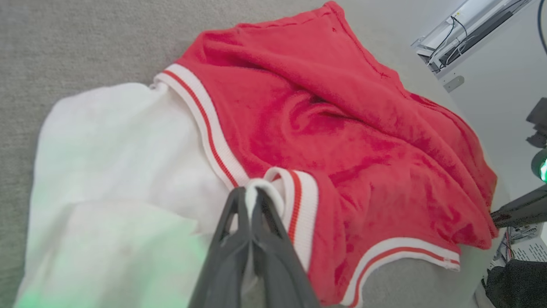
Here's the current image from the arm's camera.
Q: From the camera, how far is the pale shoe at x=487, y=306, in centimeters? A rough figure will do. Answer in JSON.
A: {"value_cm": 86}
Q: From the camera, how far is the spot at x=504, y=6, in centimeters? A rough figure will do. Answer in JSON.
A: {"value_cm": 112}
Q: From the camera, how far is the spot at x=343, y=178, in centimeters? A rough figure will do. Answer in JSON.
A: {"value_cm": 19}
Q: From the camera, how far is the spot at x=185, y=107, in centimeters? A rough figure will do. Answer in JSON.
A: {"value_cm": 14}
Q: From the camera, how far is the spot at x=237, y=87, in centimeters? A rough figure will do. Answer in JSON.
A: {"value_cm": 16}
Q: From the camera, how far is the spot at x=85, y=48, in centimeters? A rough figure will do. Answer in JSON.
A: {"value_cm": 13}
